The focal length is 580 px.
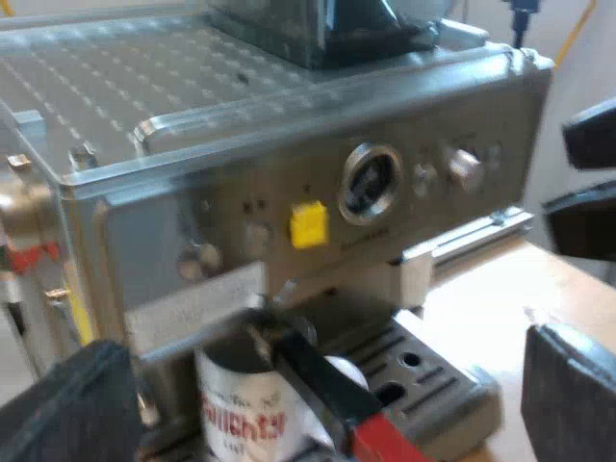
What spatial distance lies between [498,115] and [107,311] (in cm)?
25.2

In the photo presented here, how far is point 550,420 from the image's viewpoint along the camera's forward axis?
0.11 metres

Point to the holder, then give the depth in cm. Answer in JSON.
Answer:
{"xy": [332, 391], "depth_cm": 29.9}

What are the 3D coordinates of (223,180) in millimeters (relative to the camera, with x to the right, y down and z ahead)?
(-39, -28, 248)

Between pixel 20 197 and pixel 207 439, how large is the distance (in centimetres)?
23.8

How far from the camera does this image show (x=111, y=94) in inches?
11.30

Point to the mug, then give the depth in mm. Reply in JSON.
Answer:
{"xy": [240, 413], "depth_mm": 389}

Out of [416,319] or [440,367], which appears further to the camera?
[416,319]

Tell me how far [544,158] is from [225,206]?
5.052 ft

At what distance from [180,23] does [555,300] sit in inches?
20.72

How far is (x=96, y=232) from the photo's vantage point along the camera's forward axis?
8.71 inches

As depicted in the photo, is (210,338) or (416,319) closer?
(210,338)

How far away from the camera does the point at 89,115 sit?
0.26m

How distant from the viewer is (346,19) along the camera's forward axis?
0.33 meters

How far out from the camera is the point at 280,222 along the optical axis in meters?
0.28

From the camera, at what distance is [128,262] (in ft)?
0.77

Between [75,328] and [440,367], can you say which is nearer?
[75,328]

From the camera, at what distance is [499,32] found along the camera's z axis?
170.5 cm

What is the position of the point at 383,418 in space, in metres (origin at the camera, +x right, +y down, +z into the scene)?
(0.034, 0.086, 0.291)
